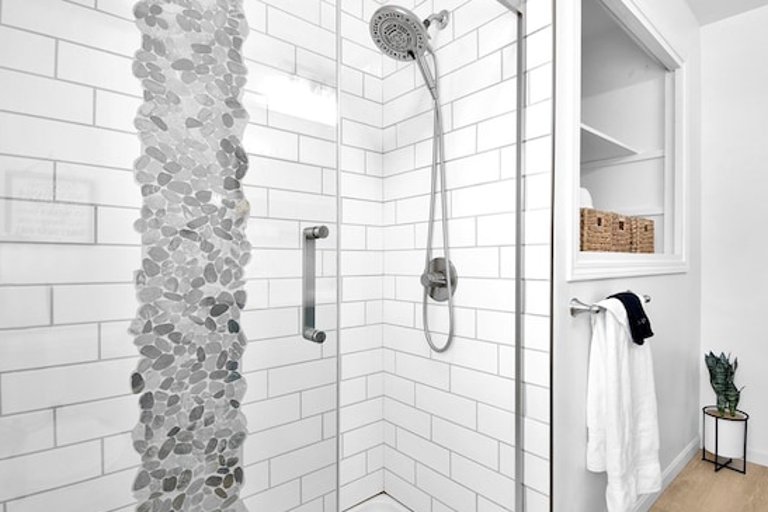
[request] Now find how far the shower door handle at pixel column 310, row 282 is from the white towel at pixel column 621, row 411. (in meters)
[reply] 0.9 metres
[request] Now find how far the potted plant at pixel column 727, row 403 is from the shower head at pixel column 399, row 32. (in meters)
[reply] 1.7 metres
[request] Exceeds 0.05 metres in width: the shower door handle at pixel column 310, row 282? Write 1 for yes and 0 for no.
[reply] 0
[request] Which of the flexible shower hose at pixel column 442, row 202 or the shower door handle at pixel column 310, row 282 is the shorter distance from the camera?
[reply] the shower door handle
